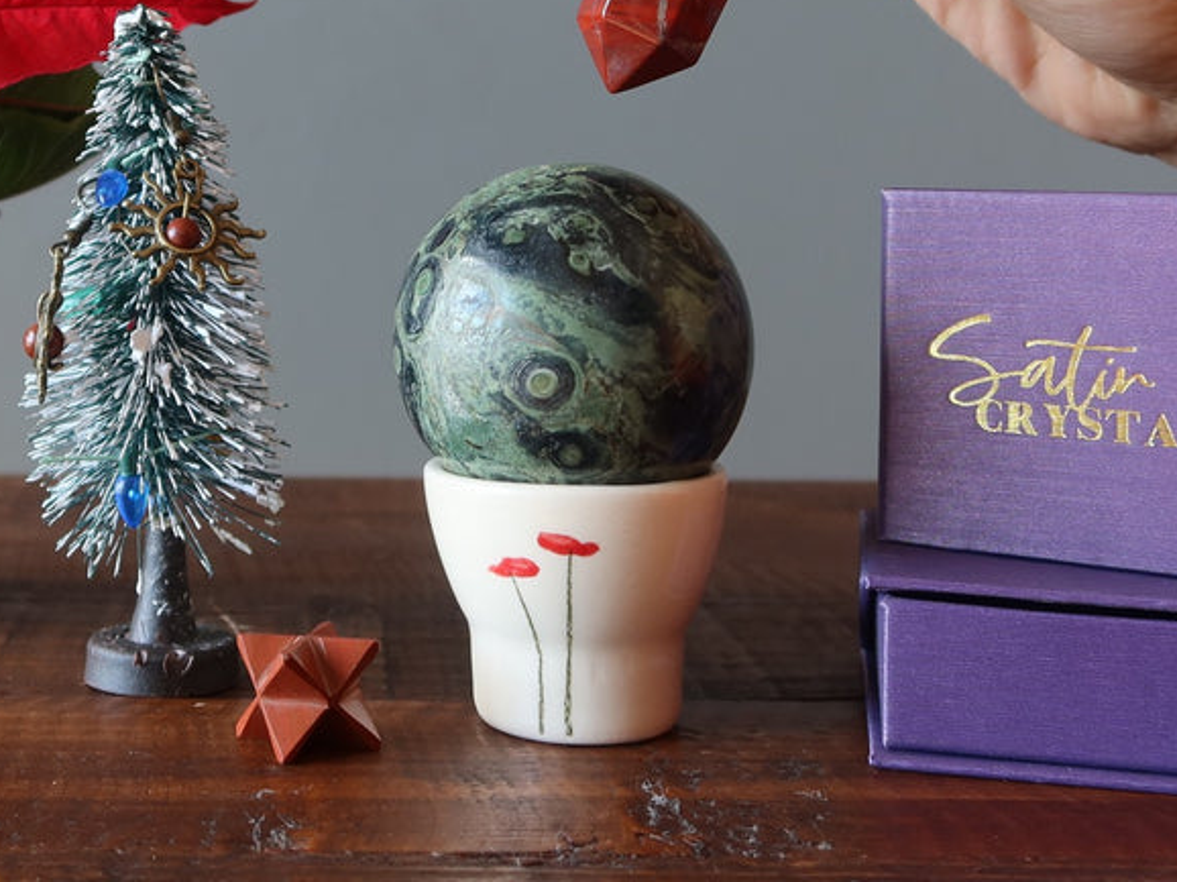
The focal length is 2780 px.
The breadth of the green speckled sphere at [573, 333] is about 6.7 cm.
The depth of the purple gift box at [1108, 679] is 50.3 cm.
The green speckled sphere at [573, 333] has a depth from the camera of 51.5 cm.
